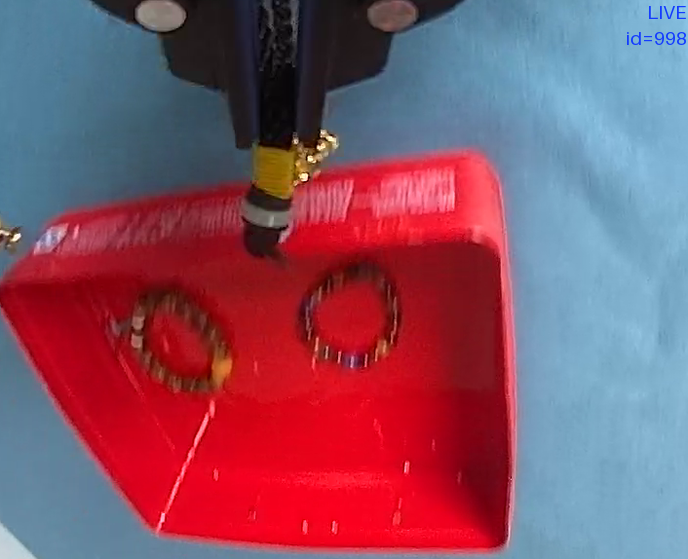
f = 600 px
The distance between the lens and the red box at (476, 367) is 33.6 centimetres.
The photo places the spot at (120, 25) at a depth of 24.6 centimetres.
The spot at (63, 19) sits 24.6 centimetres from the camera.
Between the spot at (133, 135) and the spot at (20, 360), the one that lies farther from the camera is the spot at (20, 360).
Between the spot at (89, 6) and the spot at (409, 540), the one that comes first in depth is the spot at (89, 6).
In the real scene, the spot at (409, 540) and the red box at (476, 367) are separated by 12.0 centimetres, point to point.
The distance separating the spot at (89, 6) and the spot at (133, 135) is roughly 7.0 centimetres.
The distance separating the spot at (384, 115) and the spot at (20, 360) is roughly 33.8 centimetres.
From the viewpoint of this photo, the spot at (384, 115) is 25.8 centimetres away.
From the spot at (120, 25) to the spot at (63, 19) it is 3.2 centimetres.
